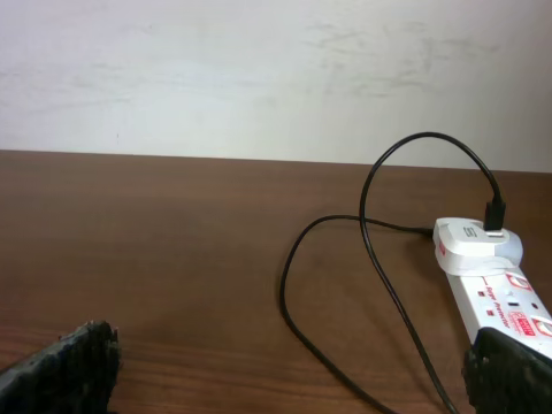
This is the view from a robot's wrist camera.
<question>Depth reading at pixel (27,189), in meters? Roughly is fine. Format: JSON</question>
<answer>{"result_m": 0.55}</answer>
<question>Depth reading at pixel (191,169), in meters? Roughly is fine. Format: JSON</question>
<answer>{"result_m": 0.61}</answer>
<question>Depth reading at pixel (236,235), in meters? Roughly is fine. Format: JSON</question>
<answer>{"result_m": 0.44}</answer>
<question>Depth reading at pixel (422,78), in meters? Roughly is fine. Format: JSON</question>
<answer>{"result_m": 0.54}</answer>
<question>Depth reading at pixel (237,53), in meters? Roughly is fine. Format: JSON</question>
<answer>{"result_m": 0.56}</answer>
<question>Depth reading at pixel (549,94), in meters? Roughly is fine. Format: JSON</question>
<answer>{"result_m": 0.52}</answer>
<question>What's the camera depth reading for pixel (386,127), in meters? Roughly is fine. Format: JSON</question>
<answer>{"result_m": 0.58}</answer>
<question>What is the direct line distance between pixel (422,78) and pixel (236,235), in meters? Roughly is fine. Format: JSON</question>
<answer>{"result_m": 0.36}</answer>
